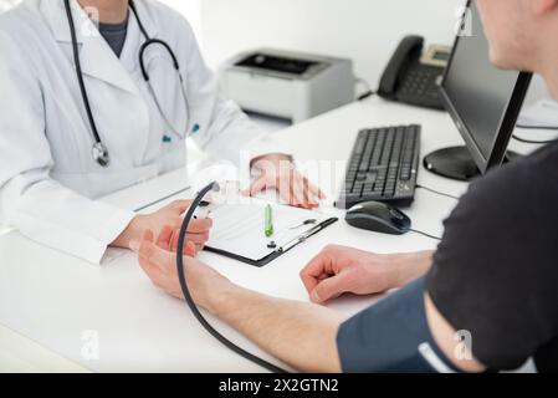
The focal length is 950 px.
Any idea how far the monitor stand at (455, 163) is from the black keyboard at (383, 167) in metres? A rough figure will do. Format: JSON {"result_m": 0.2}
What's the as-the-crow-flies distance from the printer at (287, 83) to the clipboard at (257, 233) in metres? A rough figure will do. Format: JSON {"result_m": 1.2}
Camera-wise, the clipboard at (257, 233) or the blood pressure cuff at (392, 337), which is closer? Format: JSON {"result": "blood pressure cuff"}
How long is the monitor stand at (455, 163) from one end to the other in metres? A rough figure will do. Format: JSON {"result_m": 0.2}
